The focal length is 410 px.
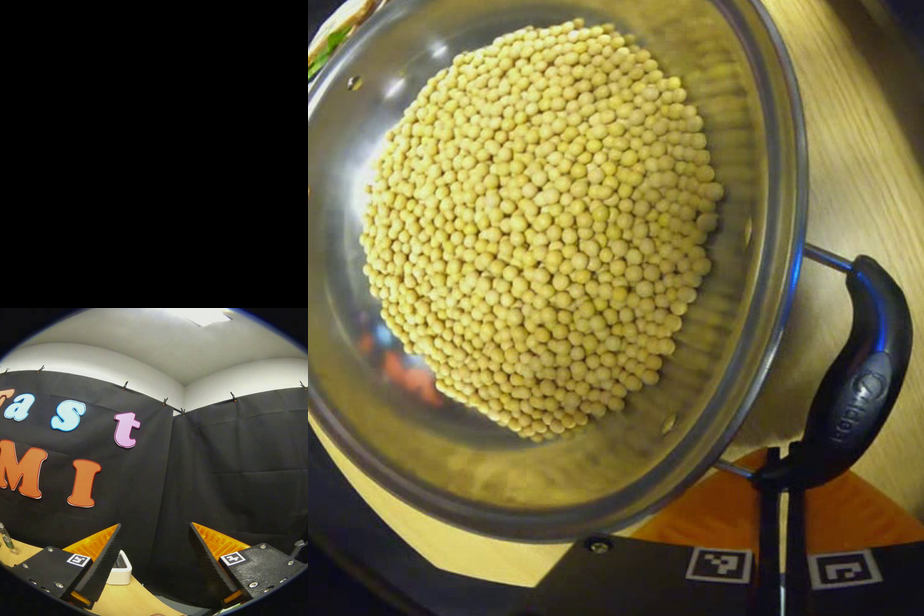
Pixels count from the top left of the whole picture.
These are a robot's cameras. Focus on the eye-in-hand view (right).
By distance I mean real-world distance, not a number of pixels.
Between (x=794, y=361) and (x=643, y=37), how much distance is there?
0.543 feet

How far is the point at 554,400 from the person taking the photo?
16.1 centimetres

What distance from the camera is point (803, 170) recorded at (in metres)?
0.080

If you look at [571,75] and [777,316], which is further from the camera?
[571,75]

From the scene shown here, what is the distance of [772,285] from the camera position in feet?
0.285

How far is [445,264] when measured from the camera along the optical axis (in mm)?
165

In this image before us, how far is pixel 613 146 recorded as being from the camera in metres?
0.143

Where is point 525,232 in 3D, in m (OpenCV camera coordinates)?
(-0.038, -0.032, 0.156)

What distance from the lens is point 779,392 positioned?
0.486 feet

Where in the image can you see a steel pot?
(748, 62)

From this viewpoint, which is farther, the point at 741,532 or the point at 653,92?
the point at 653,92

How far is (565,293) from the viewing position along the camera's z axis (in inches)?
6.08

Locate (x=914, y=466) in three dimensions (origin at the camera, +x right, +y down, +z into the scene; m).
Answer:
(0.127, 0.092, 0.133)

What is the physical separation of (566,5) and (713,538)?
0.227 m

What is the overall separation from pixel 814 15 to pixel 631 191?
122 mm

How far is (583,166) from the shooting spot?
0.147 m

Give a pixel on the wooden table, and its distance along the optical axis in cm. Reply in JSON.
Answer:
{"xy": [860, 174], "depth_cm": 12.1}

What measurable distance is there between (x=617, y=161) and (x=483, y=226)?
6.3cm
